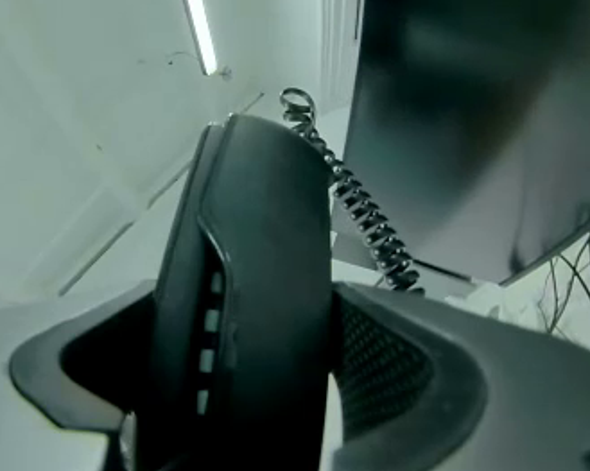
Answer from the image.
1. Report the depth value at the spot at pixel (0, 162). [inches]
51in
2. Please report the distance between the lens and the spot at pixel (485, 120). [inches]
9in
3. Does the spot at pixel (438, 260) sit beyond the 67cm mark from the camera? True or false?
false
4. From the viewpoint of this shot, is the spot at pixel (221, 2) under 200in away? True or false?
true
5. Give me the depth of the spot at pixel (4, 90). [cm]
104cm
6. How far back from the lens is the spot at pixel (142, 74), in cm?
205cm
